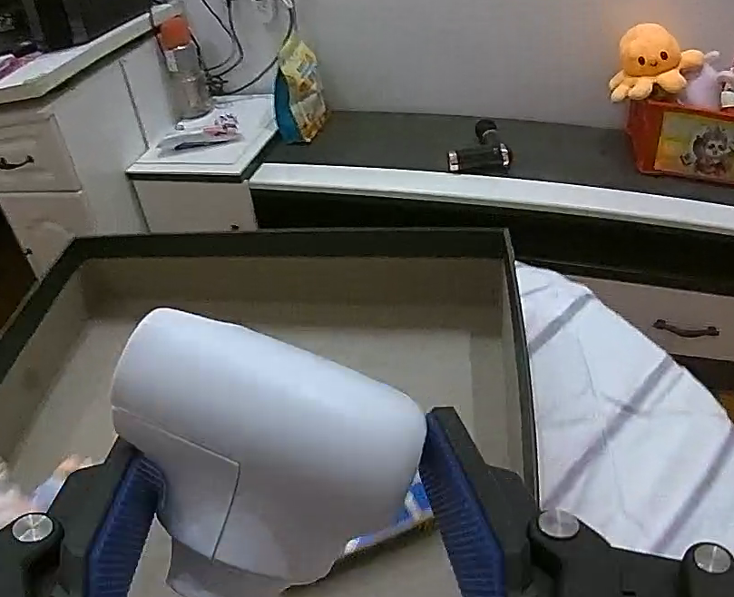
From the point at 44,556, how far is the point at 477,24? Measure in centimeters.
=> approximately 126.2 centimeters
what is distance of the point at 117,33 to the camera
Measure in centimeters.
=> approximately 102.4 centimeters
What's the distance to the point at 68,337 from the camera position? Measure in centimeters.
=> approximately 32.4 centimeters
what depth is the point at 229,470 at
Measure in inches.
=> approximately 3.3 inches
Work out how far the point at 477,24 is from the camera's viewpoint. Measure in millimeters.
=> approximately 1112 millimeters
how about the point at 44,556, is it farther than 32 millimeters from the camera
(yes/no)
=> yes
